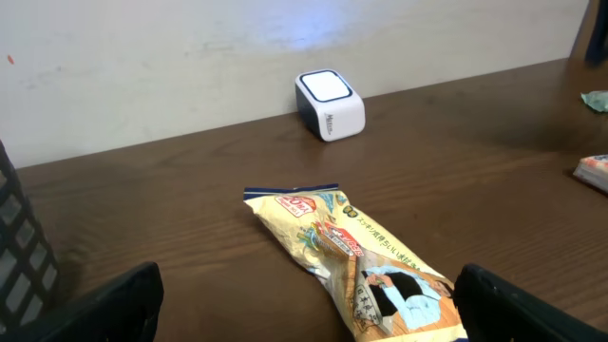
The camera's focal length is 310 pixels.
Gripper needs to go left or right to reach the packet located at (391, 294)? Right.
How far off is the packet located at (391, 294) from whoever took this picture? ~20.3 centimeters.
